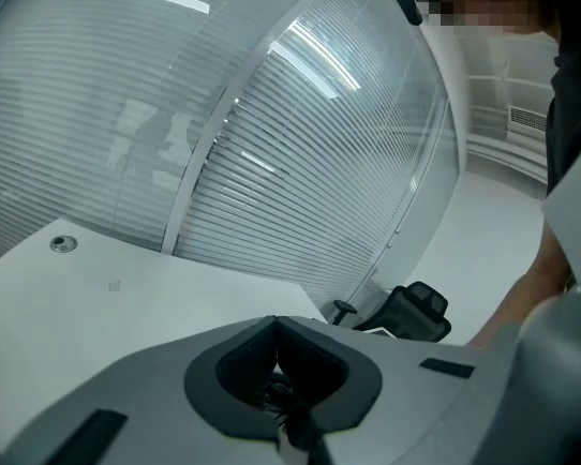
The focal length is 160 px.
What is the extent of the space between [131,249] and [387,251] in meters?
1.210

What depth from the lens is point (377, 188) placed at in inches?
27.02

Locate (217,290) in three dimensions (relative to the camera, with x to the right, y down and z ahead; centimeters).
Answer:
(-17.6, 14.1, 35.1)

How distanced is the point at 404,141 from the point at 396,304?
102.5cm

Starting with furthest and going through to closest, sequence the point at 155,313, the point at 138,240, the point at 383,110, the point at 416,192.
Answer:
the point at 416,192 → the point at 383,110 → the point at 138,240 → the point at 155,313

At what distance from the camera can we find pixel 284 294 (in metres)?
0.500

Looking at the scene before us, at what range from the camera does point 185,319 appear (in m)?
0.238

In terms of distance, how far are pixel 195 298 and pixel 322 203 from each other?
486mm

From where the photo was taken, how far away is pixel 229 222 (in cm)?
44.4

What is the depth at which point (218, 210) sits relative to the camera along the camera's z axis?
0.414 meters

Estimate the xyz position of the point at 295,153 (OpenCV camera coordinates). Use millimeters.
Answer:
(17, -231, 451)

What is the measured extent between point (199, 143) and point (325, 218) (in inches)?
18.54

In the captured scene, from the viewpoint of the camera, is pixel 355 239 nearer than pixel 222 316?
No

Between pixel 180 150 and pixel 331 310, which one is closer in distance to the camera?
pixel 180 150

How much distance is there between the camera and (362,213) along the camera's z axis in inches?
27.71

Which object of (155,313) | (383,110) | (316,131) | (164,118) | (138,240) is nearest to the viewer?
(155,313)

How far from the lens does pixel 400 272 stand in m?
1.291

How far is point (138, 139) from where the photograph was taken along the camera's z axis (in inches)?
9.61

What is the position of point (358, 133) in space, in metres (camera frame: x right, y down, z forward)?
(0.250, -0.358, 0.522)

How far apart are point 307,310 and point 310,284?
257 millimetres

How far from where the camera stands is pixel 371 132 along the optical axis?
547 mm

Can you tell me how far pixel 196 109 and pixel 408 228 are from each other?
1.283m
